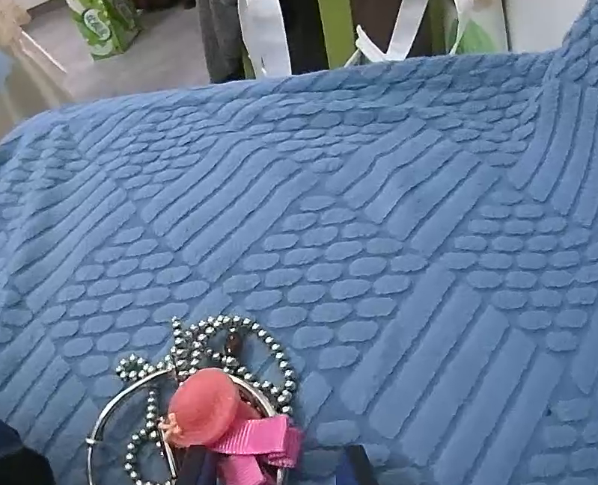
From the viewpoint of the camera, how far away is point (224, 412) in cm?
11.6

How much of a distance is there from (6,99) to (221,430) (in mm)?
852

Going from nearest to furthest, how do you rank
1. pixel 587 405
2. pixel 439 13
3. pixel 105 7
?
1. pixel 587 405
2. pixel 439 13
3. pixel 105 7

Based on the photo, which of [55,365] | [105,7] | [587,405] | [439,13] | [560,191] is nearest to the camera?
[587,405]

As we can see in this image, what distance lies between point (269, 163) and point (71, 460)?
0.14 meters

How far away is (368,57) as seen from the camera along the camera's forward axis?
49.2 cm

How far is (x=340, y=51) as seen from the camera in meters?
0.57

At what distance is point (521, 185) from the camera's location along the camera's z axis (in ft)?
0.60

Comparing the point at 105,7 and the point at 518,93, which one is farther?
the point at 105,7

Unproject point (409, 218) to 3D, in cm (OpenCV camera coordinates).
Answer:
(4.3, -1.0, 17.6)

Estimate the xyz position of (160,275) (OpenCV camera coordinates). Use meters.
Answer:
(-0.053, 0.012, 0.172)

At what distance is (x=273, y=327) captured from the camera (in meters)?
0.15

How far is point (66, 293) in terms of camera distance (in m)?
0.17

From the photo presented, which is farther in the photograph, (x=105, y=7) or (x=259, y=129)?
(x=105, y=7)

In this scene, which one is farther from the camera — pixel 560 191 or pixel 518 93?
pixel 518 93

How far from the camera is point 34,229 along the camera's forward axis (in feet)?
0.65

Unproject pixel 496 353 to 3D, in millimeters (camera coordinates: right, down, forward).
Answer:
(66, 34, 139)

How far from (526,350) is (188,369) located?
0.11 metres

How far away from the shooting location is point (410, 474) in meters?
0.12

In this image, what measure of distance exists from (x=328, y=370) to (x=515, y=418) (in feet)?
0.21

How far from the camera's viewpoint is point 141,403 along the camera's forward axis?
0.14 meters

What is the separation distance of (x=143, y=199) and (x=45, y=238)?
51mm

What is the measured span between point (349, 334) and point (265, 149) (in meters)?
0.10
